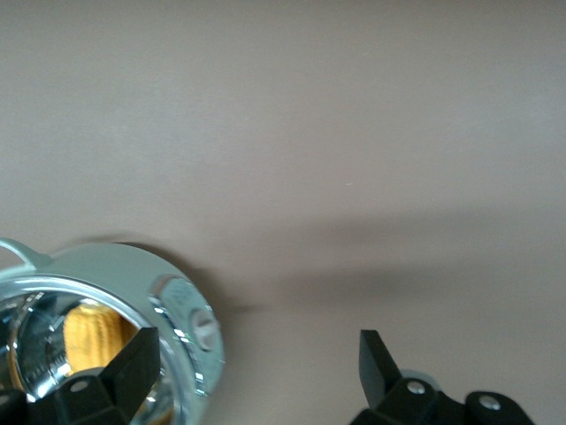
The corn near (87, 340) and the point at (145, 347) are 225 millimeters apart.
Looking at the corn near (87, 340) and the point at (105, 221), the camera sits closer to the corn near (87, 340).
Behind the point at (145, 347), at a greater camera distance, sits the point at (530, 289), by 276 millimeters.
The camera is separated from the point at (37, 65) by 379 millimeters.
